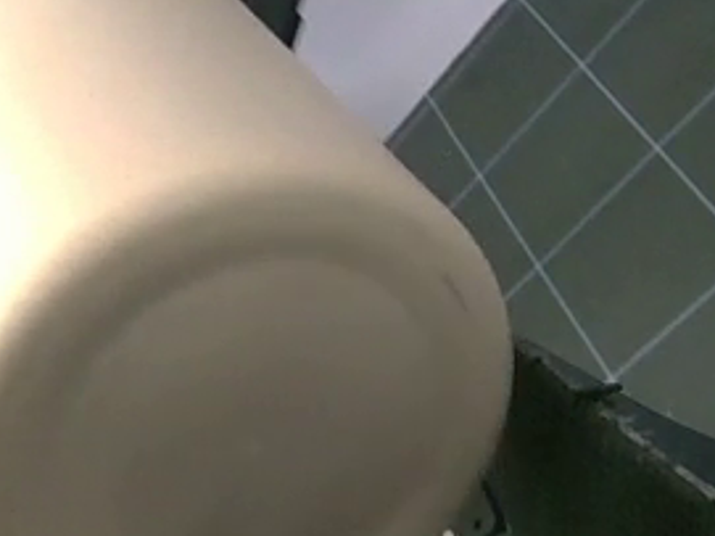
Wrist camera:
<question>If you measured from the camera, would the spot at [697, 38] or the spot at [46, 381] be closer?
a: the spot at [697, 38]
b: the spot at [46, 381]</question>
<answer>b</answer>
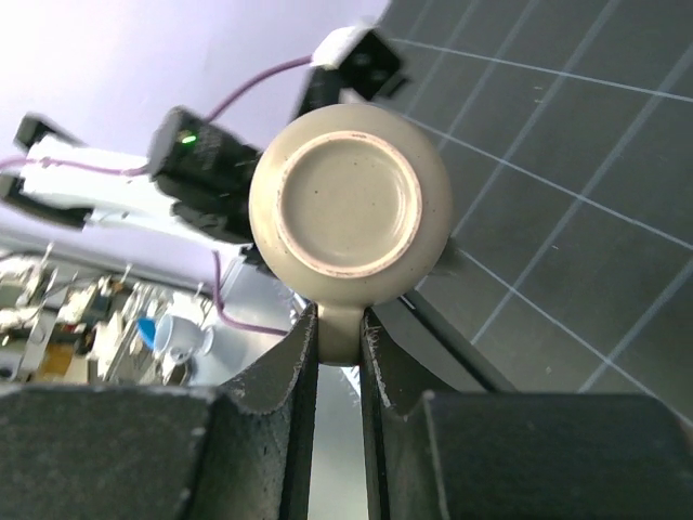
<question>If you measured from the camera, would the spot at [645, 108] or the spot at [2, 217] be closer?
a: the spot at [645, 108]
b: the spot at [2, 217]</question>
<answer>a</answer>
